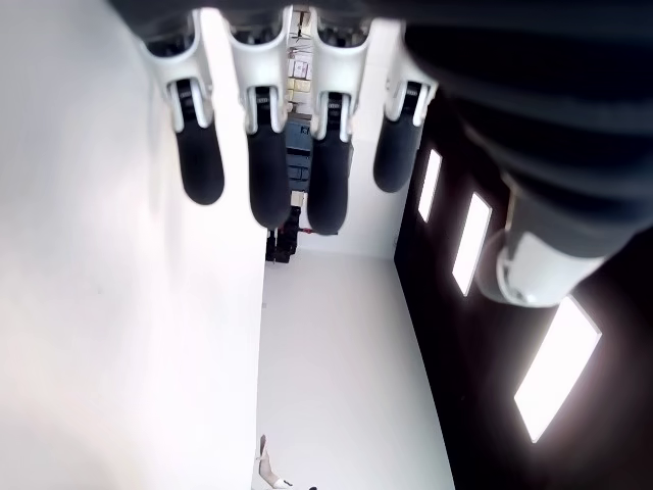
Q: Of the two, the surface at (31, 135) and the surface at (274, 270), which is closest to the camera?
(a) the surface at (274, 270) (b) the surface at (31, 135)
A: b
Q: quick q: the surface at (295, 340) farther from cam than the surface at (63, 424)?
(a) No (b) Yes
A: b
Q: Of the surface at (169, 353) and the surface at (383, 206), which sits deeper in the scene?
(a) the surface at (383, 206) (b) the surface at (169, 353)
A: a
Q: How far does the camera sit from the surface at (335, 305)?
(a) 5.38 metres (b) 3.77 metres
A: b
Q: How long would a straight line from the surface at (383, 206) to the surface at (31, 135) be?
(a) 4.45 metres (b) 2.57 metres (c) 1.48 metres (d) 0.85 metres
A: a
